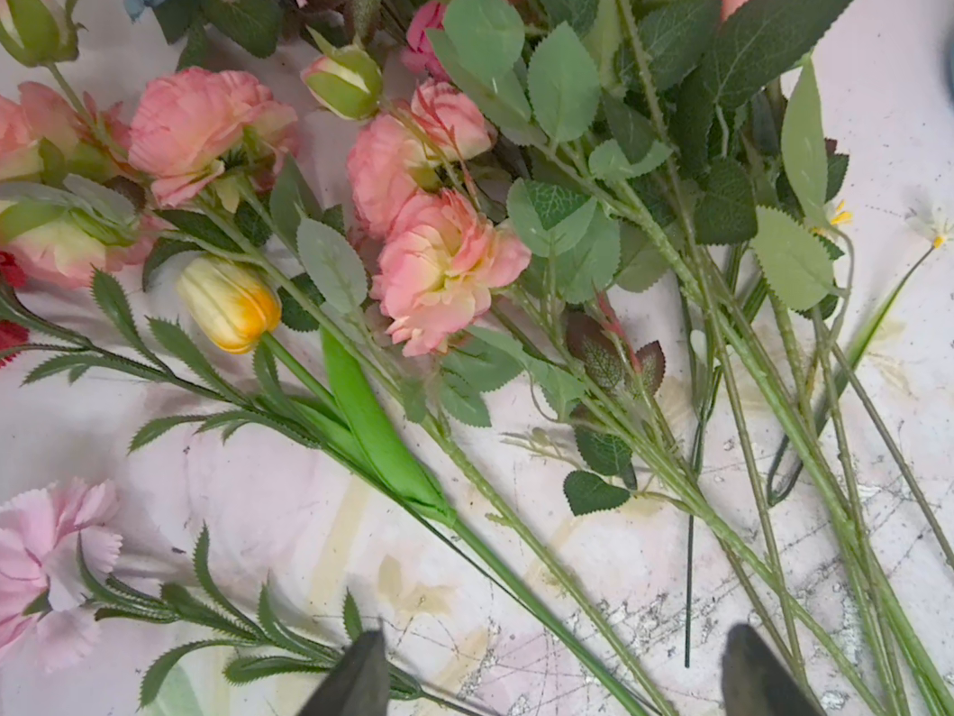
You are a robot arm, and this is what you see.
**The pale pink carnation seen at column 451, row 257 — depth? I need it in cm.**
24.8 centimetres

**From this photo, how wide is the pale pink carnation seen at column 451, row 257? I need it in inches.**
2.2 inches

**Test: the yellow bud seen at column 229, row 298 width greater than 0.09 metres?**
no

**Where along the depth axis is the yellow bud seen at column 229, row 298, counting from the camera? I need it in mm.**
261 millimetres

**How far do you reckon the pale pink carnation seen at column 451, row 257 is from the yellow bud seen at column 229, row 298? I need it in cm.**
10.0 centimetres

